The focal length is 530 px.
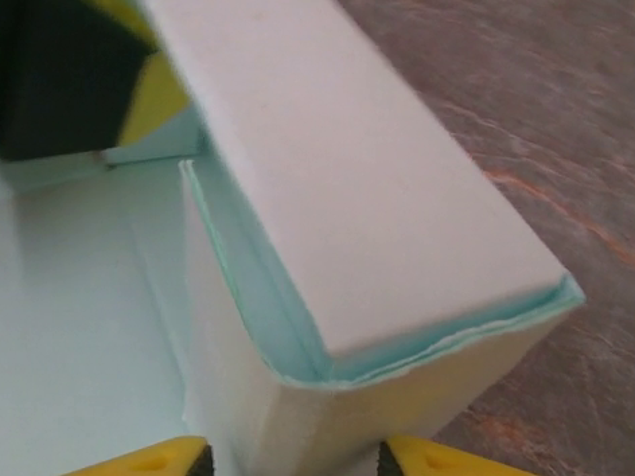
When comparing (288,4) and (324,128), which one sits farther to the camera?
(288,4)

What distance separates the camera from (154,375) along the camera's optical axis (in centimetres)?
16.2

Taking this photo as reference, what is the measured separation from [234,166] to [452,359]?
4.0cm

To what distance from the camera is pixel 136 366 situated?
16.3 centimetres

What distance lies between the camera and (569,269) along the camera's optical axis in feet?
0.690

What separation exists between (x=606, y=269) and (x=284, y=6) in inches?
6.80

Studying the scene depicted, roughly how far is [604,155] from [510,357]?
210 mm

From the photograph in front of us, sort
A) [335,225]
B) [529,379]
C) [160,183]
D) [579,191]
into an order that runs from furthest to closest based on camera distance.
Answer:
1. [579,191]
2. [160,183]
3. [529,379]
4. [335,225]

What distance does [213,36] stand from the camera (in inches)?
3.67

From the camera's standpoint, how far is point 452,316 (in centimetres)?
6.8

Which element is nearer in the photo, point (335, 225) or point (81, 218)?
point (335, 225)

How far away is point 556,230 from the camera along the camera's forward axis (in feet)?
0.727

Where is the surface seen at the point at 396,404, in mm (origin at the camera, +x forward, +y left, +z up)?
(76, -11, -24)

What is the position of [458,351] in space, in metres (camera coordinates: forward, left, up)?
(0.069, -0.018, -0.015)

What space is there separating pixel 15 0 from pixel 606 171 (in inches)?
9.44

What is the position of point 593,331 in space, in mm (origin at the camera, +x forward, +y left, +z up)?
(194, -101, -34)

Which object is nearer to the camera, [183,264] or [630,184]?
[183,264]

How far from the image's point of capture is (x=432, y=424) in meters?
0.096

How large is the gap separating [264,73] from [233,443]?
6.6cm

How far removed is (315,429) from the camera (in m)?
0.070

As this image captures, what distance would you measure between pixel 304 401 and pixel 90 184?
170 millimetres

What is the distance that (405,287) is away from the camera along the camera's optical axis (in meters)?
0.068

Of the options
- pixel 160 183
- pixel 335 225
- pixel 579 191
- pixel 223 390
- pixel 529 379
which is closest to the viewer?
pixel 335 225
